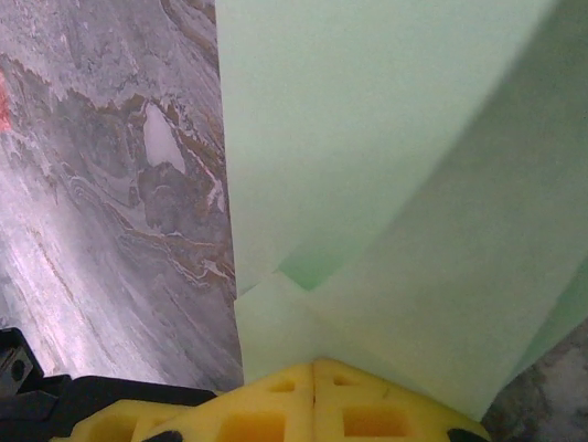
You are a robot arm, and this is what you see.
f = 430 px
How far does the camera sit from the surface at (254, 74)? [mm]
It's roughly 80 millimeters from the lens.

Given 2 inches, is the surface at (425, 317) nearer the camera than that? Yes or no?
no

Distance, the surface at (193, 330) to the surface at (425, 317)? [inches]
roughly 3.7 inches

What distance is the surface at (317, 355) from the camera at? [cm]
Roughly 9.0 centimeters from the viewpoint.

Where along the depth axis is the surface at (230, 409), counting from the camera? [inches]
Somewhere near 2.8 inches.

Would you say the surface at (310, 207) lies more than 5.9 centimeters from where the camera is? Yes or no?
yes

